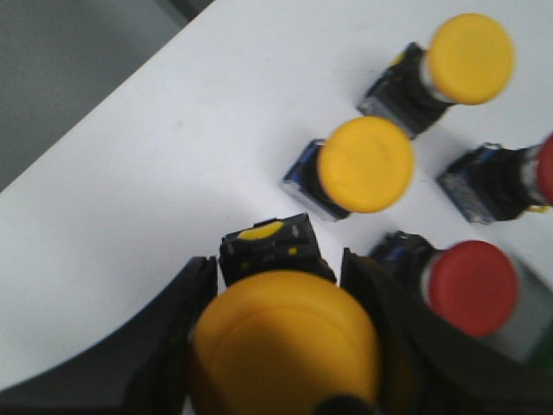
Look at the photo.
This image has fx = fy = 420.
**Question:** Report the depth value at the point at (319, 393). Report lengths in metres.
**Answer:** 0.081

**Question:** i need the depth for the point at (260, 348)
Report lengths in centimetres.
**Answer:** 8.5

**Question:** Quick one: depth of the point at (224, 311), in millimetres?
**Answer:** 90

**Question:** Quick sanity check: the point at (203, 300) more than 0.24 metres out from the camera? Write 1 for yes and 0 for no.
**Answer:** 0

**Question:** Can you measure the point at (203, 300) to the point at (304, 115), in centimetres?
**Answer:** 15.1

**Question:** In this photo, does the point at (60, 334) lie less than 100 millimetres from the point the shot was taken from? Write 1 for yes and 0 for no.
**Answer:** 0

